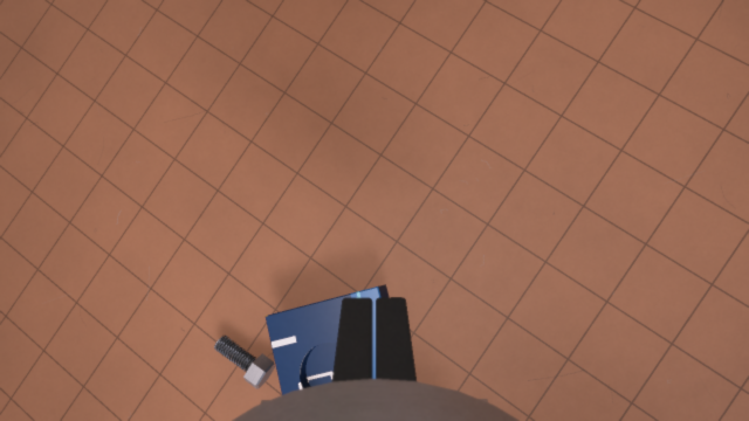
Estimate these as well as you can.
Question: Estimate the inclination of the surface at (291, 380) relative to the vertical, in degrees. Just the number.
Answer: 90

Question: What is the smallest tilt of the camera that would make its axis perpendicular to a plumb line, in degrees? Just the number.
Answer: 78

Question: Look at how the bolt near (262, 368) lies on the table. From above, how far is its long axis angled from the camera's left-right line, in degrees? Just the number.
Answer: 32

